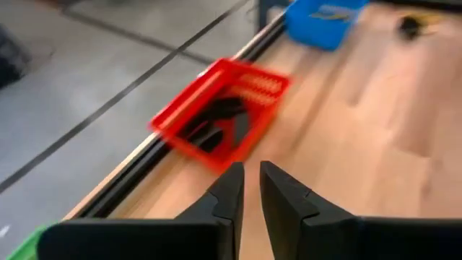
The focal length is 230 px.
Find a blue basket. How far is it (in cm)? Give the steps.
Position in the image: (313, 22)
Endpoints: (286, 25), (351, 25)
Size in the image = 351 − 286 = 65 px
Physical size ≈ 10.8 cm
Distance from the camera = focal length × physical size / size in the image = 230 × 10.8 / 65 = 38.2 cm
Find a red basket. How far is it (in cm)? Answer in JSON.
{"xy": [232, 79], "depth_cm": 34.5}
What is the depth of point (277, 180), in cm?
8.3
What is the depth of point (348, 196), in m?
0.249
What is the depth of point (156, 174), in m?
0.290
